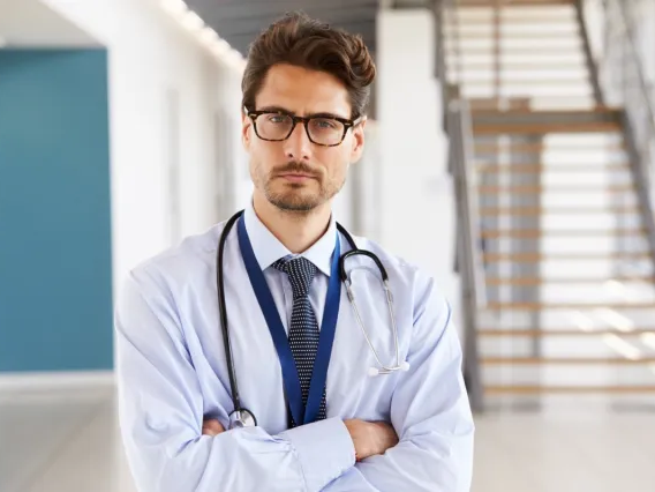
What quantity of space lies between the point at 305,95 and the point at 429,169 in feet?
33.1

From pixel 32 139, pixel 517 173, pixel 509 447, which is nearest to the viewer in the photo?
pixel 509 447

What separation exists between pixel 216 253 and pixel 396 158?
9987mm

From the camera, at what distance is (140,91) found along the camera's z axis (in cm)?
875

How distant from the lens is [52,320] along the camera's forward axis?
758 centimetres

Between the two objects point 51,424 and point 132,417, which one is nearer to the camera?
point 132,417

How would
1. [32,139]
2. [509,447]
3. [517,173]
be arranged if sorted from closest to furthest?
1. [509,447]
2. [32,139]
3. [517,173]

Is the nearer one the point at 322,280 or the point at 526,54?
the point at 322,280

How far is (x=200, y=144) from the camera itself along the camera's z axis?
12.3 metres

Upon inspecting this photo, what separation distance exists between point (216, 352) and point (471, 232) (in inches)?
215

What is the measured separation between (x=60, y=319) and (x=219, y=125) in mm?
6834

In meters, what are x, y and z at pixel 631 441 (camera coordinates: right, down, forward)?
(1.95, 1.25, 5.94)

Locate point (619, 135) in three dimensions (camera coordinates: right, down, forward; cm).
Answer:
(275, -104, 872)

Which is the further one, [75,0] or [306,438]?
[75,0]

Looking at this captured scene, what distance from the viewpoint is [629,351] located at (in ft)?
32.3

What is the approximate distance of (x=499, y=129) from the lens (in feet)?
27.9

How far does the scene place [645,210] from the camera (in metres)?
7.87

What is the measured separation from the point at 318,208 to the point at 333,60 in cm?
30

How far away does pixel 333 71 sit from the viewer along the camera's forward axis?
73.4 inches

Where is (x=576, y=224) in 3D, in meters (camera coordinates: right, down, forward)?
(3.25, -0.28, 12.13)

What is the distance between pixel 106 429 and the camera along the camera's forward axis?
20.4 feet

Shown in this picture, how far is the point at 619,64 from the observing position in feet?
30.0

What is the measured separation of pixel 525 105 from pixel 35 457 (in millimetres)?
7163
